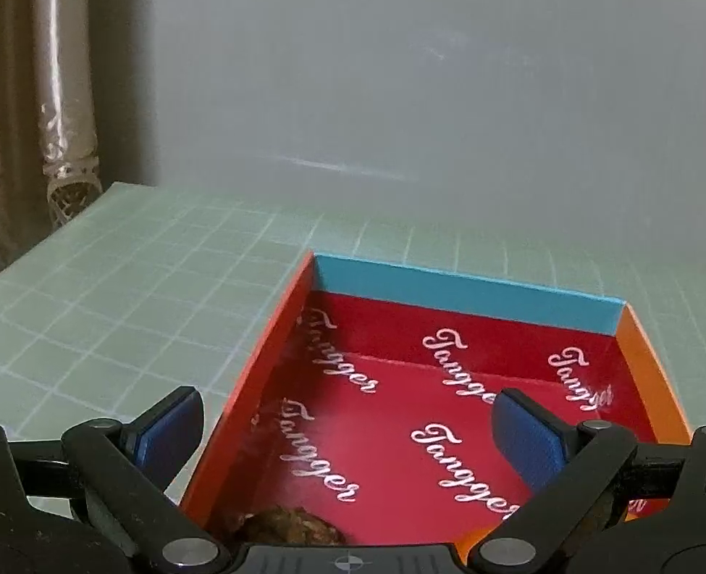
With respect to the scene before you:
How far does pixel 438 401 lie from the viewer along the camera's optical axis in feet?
0.85

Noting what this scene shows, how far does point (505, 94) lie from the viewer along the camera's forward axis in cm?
41.8

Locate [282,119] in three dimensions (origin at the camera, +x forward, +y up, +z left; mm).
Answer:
(476, 154, 65)

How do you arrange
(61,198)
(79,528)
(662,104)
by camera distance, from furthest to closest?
(61,198) → (662,104) → (79,528)

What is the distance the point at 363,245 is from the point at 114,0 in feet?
1.18

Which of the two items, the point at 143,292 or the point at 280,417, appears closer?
the point at 280,417

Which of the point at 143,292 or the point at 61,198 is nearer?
the point at 143,292

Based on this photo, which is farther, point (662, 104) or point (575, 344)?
point (662, 104)

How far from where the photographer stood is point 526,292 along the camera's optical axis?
0.839ft

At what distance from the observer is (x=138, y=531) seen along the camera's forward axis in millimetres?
65

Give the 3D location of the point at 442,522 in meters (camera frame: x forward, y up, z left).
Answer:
(0.198, -0.094, -0.036)

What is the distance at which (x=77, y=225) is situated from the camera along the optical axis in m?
0.40

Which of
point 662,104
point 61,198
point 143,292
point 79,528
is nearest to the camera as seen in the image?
point 79,528

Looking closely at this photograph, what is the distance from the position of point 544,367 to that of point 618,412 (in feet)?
0.17

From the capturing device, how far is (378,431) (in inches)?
9.47

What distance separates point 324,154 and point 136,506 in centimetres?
43.9

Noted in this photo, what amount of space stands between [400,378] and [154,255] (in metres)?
0.20

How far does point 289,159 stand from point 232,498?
374 mm

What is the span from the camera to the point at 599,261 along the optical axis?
0.42 meters

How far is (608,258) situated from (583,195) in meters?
0.06

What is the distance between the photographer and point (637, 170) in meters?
0.42

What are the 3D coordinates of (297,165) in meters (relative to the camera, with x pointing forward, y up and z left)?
(0.494, 0.113, 0.051)

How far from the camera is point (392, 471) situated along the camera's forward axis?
0.724ft
